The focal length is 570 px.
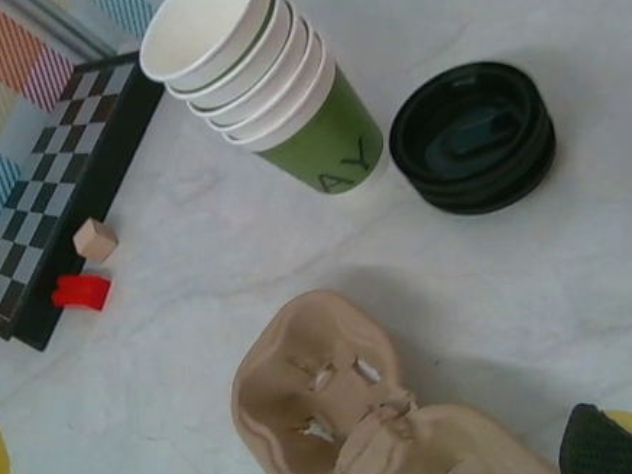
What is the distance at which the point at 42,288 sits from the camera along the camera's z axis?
1.886ft

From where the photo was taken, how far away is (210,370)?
0.435m

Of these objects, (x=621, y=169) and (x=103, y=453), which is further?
(x=103, y=453)

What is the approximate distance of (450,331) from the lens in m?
0.341

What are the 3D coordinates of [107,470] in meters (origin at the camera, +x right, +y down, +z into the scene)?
(-0.170, 0.191, 0.454)

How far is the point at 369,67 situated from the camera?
1.562 ft

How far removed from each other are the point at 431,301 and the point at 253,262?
0.160m

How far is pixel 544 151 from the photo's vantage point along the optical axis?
1.070ft

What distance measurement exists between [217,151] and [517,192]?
311 millimetres

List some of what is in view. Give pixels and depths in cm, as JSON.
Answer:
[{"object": "carrier", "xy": [402, 460], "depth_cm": 28.4}, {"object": "lid", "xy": [472, 136], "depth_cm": 35.3}]

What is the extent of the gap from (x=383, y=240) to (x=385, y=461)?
157 millimetres

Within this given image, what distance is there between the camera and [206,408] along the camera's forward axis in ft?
1.385

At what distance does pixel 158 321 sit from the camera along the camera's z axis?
49.5 centimetres

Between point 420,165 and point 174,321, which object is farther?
point 174,321

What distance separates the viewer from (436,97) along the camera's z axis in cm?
36.6

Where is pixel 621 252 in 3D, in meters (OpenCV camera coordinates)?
(0.159, 0.008, 0.307)

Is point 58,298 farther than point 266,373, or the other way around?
point 58,298

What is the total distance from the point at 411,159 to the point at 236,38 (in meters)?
0.131
